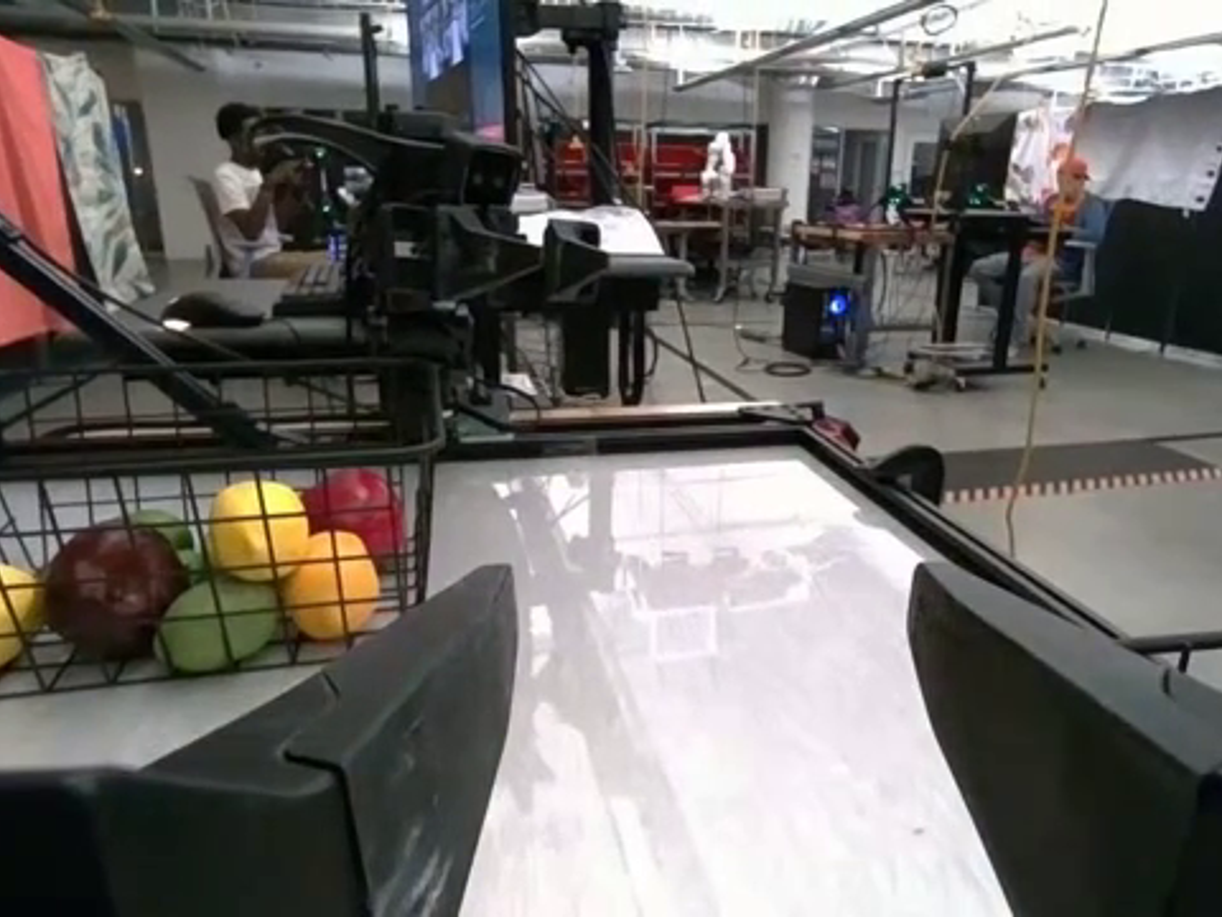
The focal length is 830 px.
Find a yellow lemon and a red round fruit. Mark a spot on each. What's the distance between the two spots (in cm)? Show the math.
Yellow lemon: pixel (260, 523), depth ≈ 40.7 cm
Red round fruit: pixel (113, 576), depth ≈ 40.0 cm
Gap across the image ≈ 7.4 cm
Depth gap = 40.7 - 40.0 = 0.7 cm
Distance = √(gap across the image² + depth gap²) = √(7.4² + 0.7²) = 7.4 cm
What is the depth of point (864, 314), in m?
4.450
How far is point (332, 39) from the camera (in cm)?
417.8
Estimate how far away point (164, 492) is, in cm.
65.5
